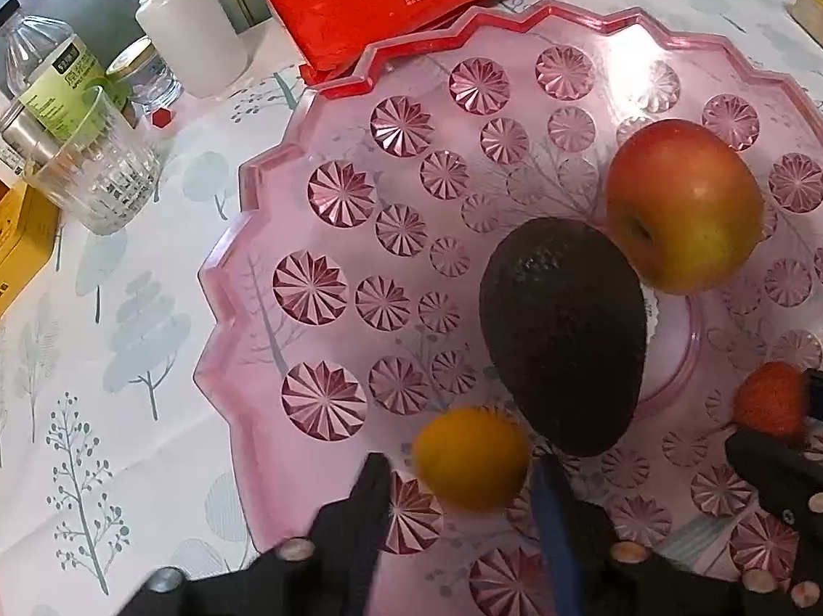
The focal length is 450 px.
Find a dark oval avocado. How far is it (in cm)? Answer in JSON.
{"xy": [561, 300], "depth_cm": 13.1}
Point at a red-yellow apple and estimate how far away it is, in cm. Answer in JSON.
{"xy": [686, 204], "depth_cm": 13.2}
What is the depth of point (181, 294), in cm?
21.7
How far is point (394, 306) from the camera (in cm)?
17.3
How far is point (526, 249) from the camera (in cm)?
13.8
